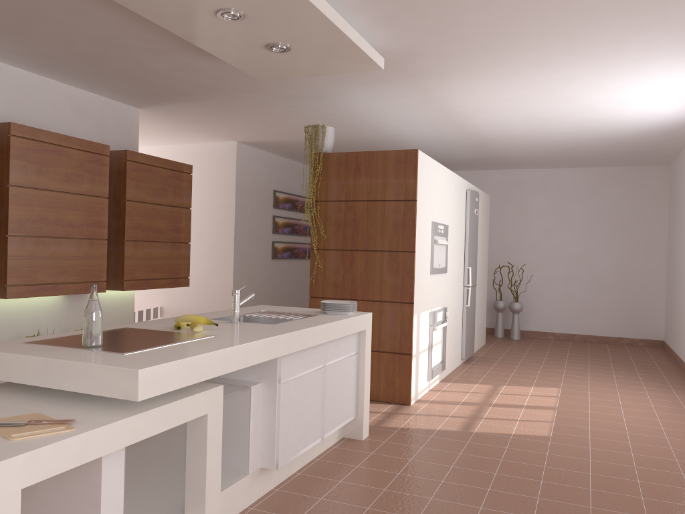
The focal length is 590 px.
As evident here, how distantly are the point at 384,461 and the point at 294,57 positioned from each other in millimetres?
2447

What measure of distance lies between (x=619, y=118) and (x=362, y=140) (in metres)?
2.74

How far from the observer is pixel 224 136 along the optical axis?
22.8ft

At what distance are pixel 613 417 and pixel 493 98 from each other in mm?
2684

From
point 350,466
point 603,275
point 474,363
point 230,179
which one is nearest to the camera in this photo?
point 350,466

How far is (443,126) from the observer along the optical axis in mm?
6086

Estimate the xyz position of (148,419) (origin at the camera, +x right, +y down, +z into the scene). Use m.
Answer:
(-0.64, 0.53, 1.94)

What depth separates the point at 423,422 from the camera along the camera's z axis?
4.17 metres

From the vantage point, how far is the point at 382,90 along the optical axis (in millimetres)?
4781

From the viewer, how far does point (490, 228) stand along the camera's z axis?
9.02 meters

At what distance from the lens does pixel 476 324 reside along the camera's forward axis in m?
7.33

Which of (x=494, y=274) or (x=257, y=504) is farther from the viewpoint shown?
(x=494, y=274)

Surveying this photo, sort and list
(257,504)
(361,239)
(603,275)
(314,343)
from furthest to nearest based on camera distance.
(603,275) > (361,239) > (314,343) > (257,504)

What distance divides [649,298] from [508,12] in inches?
248

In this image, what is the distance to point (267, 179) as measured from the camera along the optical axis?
7954 mm

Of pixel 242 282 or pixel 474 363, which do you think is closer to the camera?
pixel 474 363

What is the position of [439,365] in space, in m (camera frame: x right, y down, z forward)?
(0.89, 0.99, 5.42)

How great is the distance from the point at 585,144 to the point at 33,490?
21.4 feet

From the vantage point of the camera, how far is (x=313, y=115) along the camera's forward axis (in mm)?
5742

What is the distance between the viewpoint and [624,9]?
3113mm

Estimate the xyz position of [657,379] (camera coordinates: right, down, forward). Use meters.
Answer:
(3.16, 1.22, 5.95)

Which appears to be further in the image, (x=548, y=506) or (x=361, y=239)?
(x=361, y=239)

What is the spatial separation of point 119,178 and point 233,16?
251 cm
